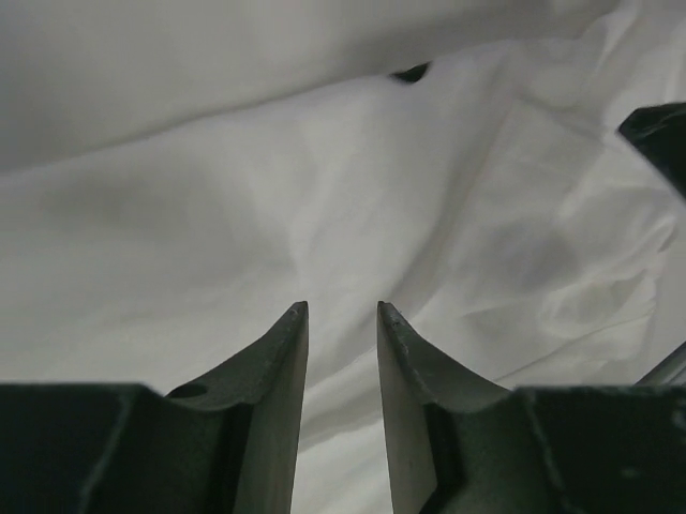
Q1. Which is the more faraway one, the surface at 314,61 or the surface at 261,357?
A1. The surface at 314,61

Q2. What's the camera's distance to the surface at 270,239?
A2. 16.8 centimetres

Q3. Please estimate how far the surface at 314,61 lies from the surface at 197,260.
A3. 8.6 centimetres

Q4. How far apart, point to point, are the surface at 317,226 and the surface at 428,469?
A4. 12.6 centimetres

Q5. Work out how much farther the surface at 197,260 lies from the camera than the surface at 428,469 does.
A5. 9.6 centimetres

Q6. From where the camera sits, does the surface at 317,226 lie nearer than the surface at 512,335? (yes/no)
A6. Yes

